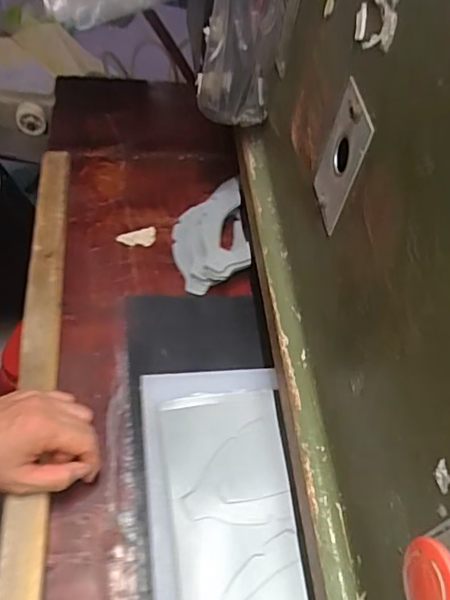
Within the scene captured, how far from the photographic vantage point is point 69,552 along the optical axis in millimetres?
419

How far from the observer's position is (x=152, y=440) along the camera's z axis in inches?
18.18

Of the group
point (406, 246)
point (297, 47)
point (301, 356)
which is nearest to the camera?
point (406, 246)

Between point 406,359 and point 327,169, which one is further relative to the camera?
point 327,169

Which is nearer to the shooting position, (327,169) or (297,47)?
(327,169)

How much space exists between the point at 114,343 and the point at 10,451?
0.17 meters

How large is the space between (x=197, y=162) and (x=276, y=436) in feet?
1.37

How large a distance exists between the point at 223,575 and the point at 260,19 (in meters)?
0.50

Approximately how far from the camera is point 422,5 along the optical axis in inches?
11.78

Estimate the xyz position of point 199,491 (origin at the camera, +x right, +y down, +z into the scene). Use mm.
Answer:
(-21, 155, 428)

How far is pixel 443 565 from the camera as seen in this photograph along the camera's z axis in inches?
8.31

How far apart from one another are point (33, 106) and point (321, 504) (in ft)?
2.30

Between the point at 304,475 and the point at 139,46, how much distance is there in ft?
2.97

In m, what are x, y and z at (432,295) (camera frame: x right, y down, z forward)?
(0.102, -0.002, 0.267)

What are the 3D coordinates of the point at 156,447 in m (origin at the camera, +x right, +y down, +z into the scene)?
(-0.058, 0.127, 0.458)

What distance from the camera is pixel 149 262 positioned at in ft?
2.04

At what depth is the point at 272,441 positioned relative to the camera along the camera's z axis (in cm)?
46.3

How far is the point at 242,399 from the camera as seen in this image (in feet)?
1.59

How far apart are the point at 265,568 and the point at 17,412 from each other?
0.737ft

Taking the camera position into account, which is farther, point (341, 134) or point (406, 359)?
point (341, 134)

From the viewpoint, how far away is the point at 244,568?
396 mm

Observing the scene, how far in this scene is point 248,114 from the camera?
588 mm

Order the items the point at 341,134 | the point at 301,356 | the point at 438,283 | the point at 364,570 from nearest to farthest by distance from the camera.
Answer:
the point at 438,283 < the point at 364,570 < the point at 341,134 < the point at 301,356
